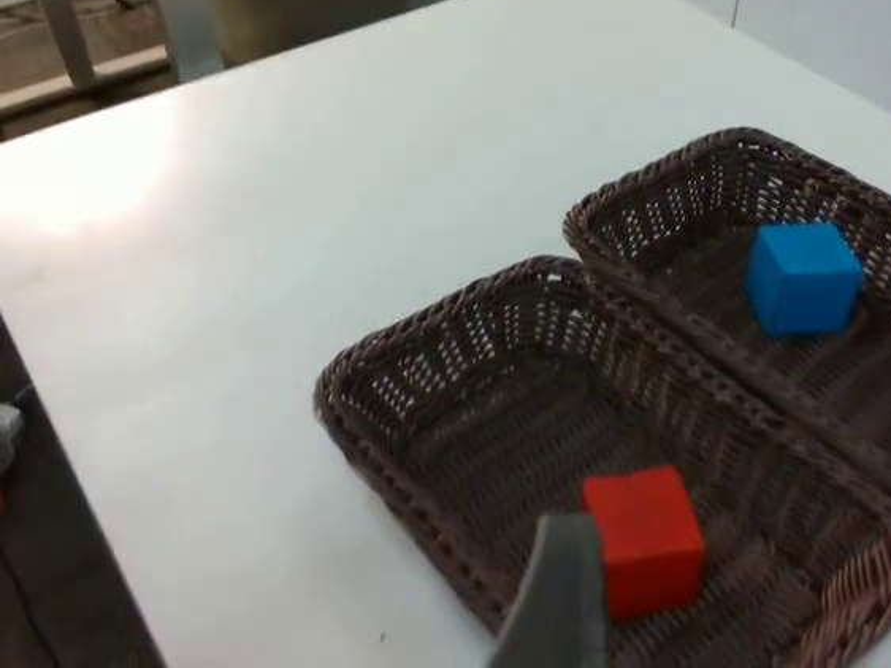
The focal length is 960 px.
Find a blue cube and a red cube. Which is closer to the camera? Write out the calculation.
Blue cube: pixel (804, 275), depth ≈ 57.9 cm
Red cube: pixel (653, 541), depth ≈ 45.4 cm
Depths: 45.4 < 57.9
Answer: red cube
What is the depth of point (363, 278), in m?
0.684
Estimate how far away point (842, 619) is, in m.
0.434
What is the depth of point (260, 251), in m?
0.705
